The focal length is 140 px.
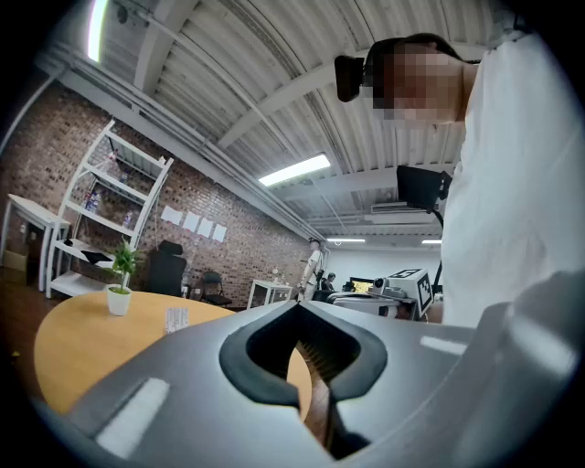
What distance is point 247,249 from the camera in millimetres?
3030

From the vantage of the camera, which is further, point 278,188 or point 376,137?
point 278,188

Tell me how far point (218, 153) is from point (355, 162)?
7.469ft

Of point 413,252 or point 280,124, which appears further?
point 413,252

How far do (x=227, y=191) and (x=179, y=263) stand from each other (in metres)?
1.653

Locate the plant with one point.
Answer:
(123,262)

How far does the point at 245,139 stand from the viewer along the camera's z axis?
2054 millimetres

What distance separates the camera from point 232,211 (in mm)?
2728

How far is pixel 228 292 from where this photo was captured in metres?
2.581

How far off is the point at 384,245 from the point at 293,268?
3211mm

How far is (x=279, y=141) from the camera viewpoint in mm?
2008

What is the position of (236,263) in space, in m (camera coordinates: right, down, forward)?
(-1.248, 0.680, 2.782)

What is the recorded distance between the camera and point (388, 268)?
4.145 meters

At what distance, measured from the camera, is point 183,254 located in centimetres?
190.6

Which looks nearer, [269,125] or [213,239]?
[269,125]

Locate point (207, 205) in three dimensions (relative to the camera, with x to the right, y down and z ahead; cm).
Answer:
(-161.1, -49.7, 226.6)

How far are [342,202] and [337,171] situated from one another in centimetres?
110.5

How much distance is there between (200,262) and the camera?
7.066 ft
